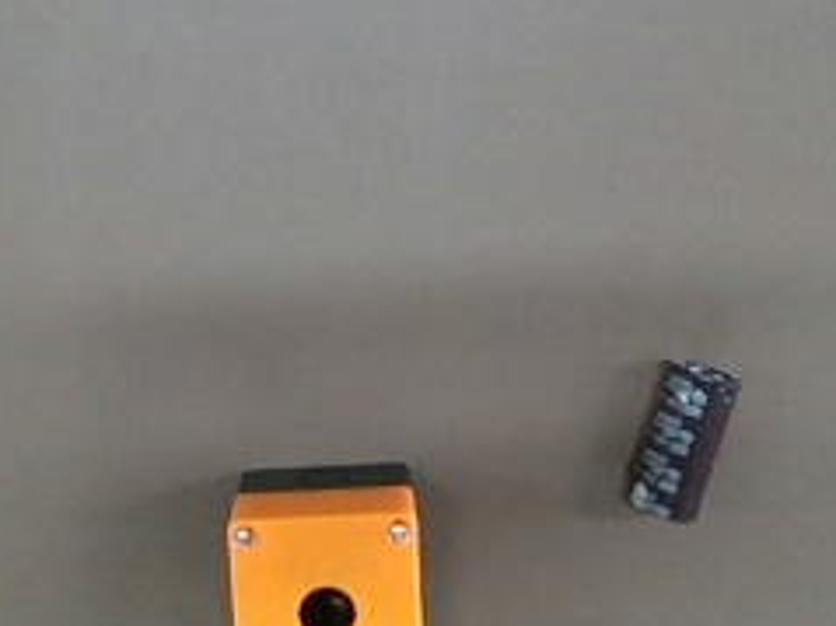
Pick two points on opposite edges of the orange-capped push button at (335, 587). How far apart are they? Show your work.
Actual size ≈ 7.0 cm
Opposite edges: (234, 592), (419, 583)
Size in the image = √((419 − 234)² + (592 − 583)²) = 185 px
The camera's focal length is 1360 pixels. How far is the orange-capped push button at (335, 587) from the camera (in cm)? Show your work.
Distance from the camera = focal length × actual size / size in the image = 1360 × 7.0 / 185 = 51.5 cm
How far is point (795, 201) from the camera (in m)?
0.55
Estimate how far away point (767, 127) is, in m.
0.55
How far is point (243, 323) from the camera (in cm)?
56.0
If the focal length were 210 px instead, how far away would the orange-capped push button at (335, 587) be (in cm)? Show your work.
Distance from the camera = focal length × actual size / size in the image = 210 × 7.0 / 185 = 7.9 cm
